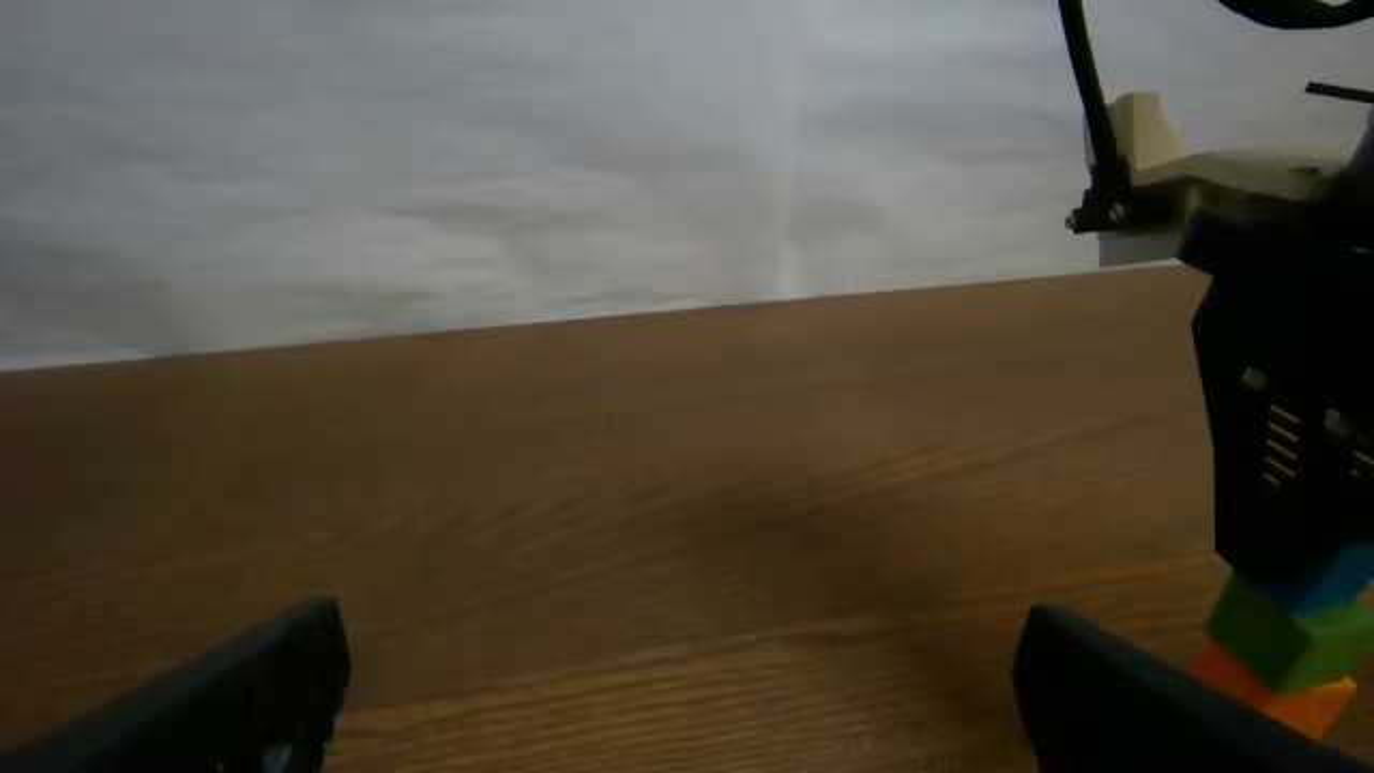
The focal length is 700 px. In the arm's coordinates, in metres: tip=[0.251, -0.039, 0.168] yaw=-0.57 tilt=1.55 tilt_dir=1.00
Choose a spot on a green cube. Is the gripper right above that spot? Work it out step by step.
Green cube: pixel (1299, 651)
Spot straight below the gripper: below the image
Gap right in the image ≈ 0.181 m
Gap up in the image ≈ 0.089 m
Image right, in the arm's axes = (cos(yaw), sin(yaw)) = (cos(-0.57), sin(-0.57)) = (0.842, -0.540)
Image up, in the arm's axes = (-sin(yaw), cos(yaw)) = (0.540, 0.842)
Move = gap right * image right + gap up * image up = 0.181 * (0.842, -0.540) + 0.089 * (0.540, 0.842) = (0.200, -0.023) m
Goal = tip + move = (0.251, -0.039) + (0.200, -0.023) = (0.451, -0.062) m
Length of the move = sqrt(0.200^2 + (-0.023)^2) = 0.201 m
Lined up (within 0.02 m)? 0.201 >= 0.02, so no
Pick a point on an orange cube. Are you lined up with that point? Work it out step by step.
Orange cube: pixel (1310, 707)
Spot straight below the gripper: below the image
Gap right in the image ≈ 0.196 m
Gap up in the image ≈ 0.090 m
Image right, in the arm's axes = (cos(yaw), sin(yaw)) = (cos(-0.57), sin(-0.57)) = (0.842, -0.540)
Image up, in the arm's axes = (-sin(yaw), cos(yaw)) = (0.540, 0.842)
Move = gap right * image right + gap up * image up = 0.196 * (0.842, -0.540) + 0.090 * (0.540, 0.842) = (0.214, -0.030) m
Goal = tip + move = (0.251, -0.039) + (0.214, -0.030) = (0.465, -0.069) m
Length of the move = sqrt(0.214^2 + (-0.030)^2) = 0.216 m
Lined up (within 0.02 m)? 0.216 >= 0.02, so no
